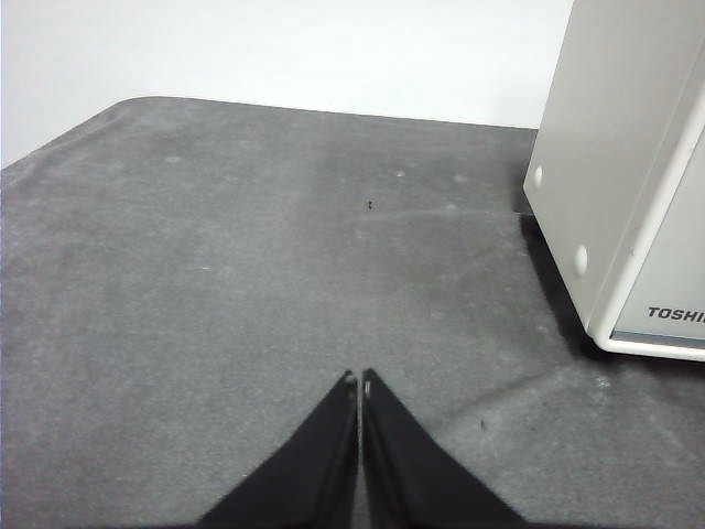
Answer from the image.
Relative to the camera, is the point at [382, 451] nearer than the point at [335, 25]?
Yes.
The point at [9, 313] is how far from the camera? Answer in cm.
30.3
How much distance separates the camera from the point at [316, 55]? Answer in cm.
64.4
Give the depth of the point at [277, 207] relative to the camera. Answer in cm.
43.9
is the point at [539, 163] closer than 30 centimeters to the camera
No.
